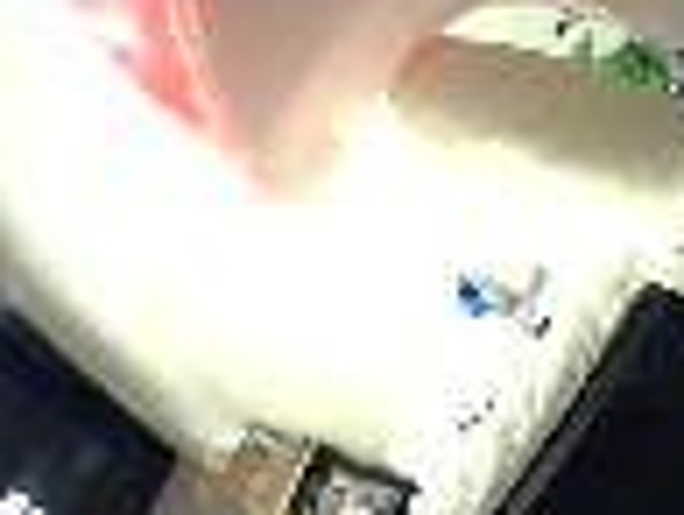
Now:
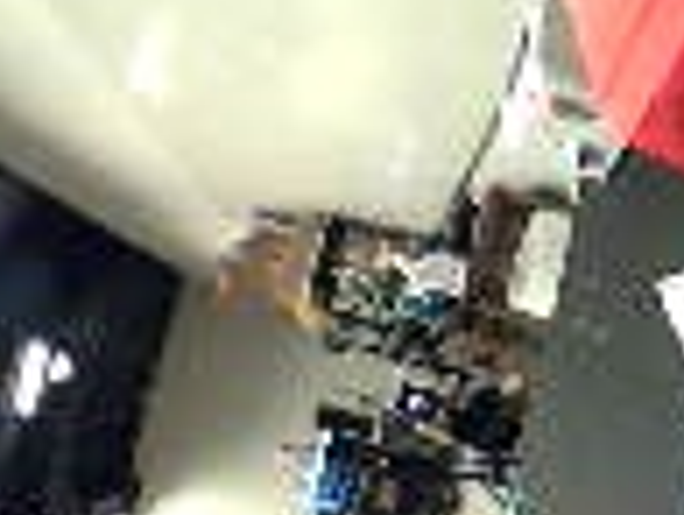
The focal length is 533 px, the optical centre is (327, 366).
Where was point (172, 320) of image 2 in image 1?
[154, 502]
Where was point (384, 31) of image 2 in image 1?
[370, 303]
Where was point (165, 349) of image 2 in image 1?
out of view
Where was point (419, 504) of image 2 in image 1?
out of view
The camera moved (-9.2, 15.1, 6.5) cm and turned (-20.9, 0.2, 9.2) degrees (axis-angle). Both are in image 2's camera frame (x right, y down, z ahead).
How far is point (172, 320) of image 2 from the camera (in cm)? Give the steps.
Same point in image 1: (154, 502)
Lens distortion: too large to triangulate
Depth ≈ 705.6 cm
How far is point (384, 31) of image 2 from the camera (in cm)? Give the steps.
Same point in image 1: (370, 303)
Lens distortion: too large to triangulate
Depth ≈ 112.9 cm
